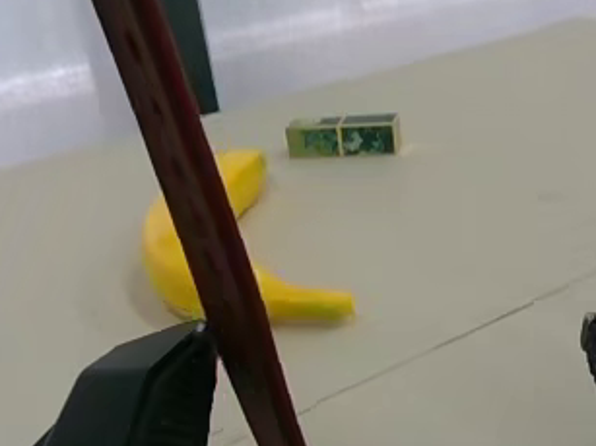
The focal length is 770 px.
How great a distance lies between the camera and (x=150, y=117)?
8.1 centimetres

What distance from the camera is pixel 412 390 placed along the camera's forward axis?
27.3 cm

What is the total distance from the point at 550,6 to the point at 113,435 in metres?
0.87

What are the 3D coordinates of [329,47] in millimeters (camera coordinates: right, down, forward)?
(31, -176, 775)

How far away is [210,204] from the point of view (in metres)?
0.09

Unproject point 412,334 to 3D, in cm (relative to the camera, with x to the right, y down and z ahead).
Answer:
(4.6, 4.5, 30.5)

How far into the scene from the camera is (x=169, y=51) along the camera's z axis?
2.92 inches

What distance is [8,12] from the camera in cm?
66.2

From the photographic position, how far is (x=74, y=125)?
707 millimetres

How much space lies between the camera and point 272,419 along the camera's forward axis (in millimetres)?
94

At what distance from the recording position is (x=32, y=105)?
0.69 metres

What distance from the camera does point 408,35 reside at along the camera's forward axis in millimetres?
801

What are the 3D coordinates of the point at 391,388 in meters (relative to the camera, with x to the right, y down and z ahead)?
(0.034, 0.061, 0.277)
